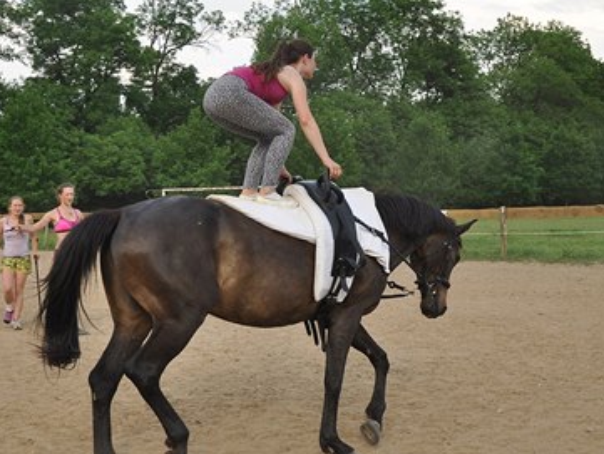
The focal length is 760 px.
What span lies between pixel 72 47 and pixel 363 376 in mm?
41578

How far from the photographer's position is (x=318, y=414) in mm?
6587

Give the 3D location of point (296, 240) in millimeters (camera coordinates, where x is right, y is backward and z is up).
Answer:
(-39, -5451, -95)

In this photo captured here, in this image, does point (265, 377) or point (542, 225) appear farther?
point (542, 225)

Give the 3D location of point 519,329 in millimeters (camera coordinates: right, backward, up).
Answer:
(2975, -10625, -1398)

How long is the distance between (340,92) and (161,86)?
38.1 ft

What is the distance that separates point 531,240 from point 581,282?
41.3 feet

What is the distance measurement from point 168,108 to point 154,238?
44505mm

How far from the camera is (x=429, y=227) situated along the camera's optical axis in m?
6.45

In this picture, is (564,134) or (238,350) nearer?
(238,350)

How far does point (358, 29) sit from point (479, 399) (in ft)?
171

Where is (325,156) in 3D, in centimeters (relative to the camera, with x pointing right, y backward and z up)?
(17, -561, 52)

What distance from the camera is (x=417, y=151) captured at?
144 ft

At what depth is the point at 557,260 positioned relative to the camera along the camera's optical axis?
20290 millimetres

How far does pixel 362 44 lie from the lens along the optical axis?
56360 millimetres

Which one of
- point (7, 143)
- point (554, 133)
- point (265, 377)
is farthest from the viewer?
point (554, 133)

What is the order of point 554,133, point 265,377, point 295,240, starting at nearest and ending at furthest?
1. point 295,240
2. point 265,377
3. point 554,133

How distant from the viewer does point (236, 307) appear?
528cm

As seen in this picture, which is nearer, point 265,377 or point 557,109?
point 265,377

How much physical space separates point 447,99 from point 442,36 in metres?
5.02

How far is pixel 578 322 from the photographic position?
36.3 feet

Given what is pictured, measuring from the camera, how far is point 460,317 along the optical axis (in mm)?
11678

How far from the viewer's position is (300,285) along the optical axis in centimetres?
542
